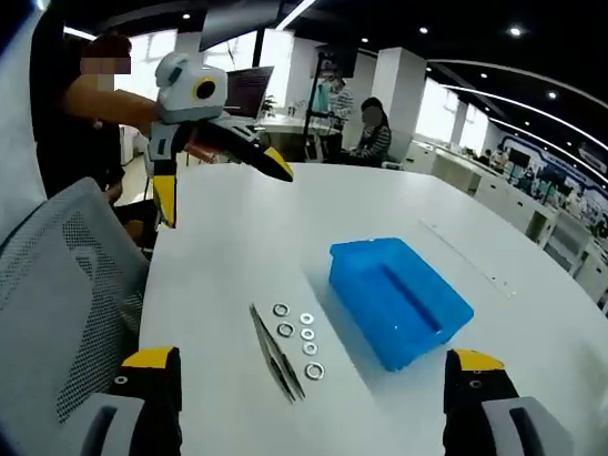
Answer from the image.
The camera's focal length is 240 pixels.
[request] Which is further off, the point at (353, 373) or the blue container? Don't guess: give 'null' if it isn't shown.
[reply] That would be the blue container.
[request] Give a pixel on the tape measure, and its distance along the optical axis in mm. Don't guess: give 'null' if it isn't shown.
[reply] null
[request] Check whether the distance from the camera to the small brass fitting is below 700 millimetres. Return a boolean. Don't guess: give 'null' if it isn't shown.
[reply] null
